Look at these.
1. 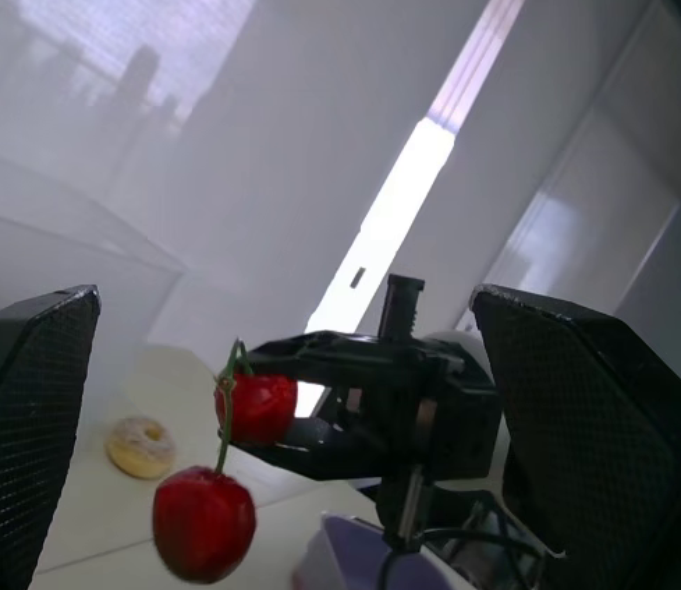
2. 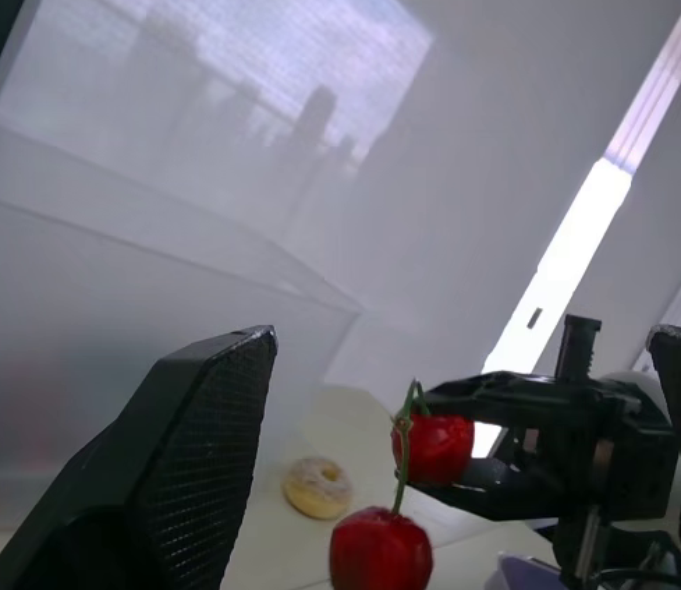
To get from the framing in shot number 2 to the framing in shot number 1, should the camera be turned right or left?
right
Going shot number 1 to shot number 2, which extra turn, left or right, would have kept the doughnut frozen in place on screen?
right
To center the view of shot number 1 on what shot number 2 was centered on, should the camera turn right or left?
left
